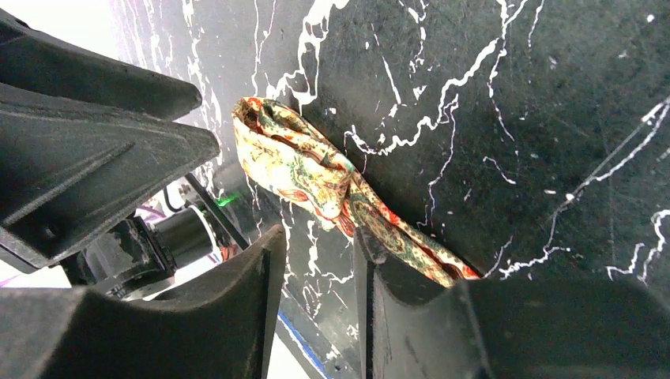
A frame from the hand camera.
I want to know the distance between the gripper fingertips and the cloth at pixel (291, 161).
0.039 metres
